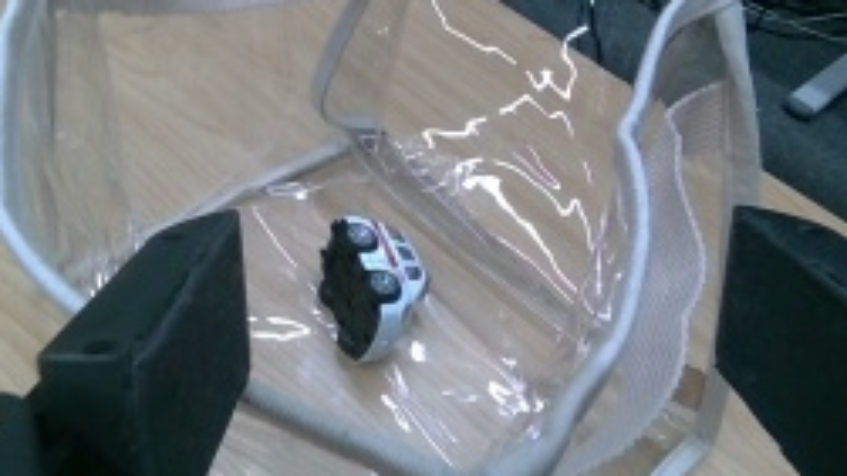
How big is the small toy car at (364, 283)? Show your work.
Physical span ≈ 5.2 cm
Edge pixels: (338, 332), (393, 231)
Span in the image = √((393 − 338)² + (332 − 231)²) = 115 px
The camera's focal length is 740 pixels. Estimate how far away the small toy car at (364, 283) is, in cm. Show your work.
Distance from the camera = focal length × physical span ÷ span in the image = 740 × 5.2 ÷ 115 = 33.5 cm
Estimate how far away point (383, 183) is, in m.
0.405
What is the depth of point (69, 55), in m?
0.239
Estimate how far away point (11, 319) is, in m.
0.323
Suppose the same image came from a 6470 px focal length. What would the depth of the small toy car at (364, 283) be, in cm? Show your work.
Distance from the camera = focal length × physical span ÷ span in the image = 6470 × 5.2 ÷ 115 = 292.6 cm
